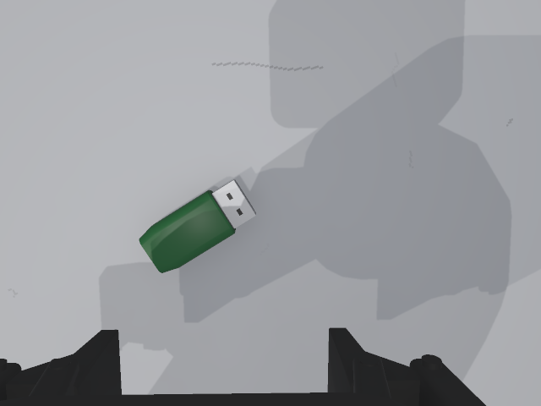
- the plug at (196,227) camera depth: 132 millimetres
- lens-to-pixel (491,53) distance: 139 millimetres
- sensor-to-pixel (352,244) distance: 145 millimetres
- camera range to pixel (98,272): 143 millimetres
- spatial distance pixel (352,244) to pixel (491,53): 80 millimetres
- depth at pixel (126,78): 135 millimetres
